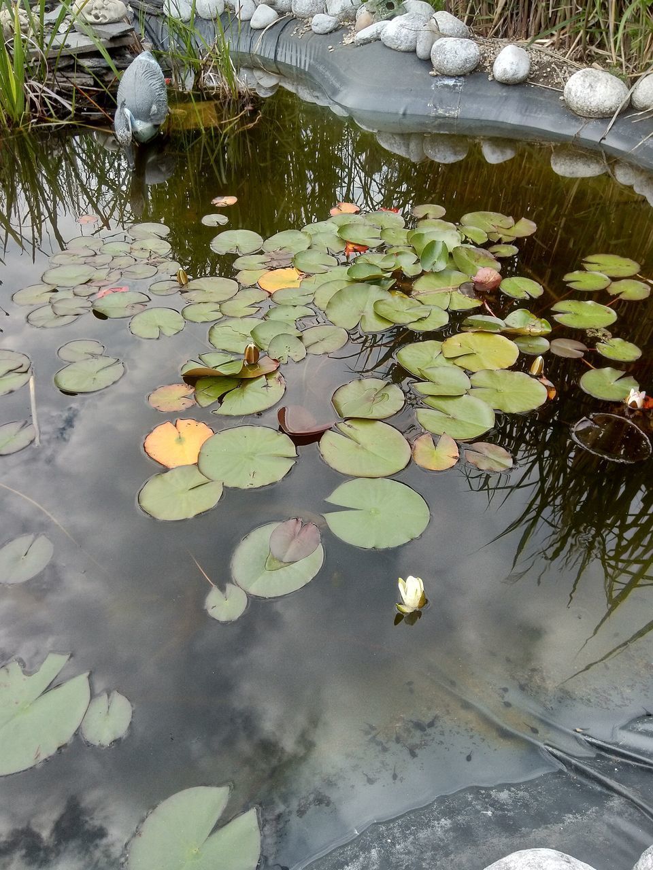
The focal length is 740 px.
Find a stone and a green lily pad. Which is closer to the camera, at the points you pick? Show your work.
Stone: at (594, 94), depth ≈ 241.7 cm
Green lily pad: at (377, 513), depth ≈ 128.8 cm
Depths: 128.8 < 241.7
Closer: green lily pad
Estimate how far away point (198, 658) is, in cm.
116.9
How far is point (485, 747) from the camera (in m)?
1.096
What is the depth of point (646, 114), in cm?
236.1
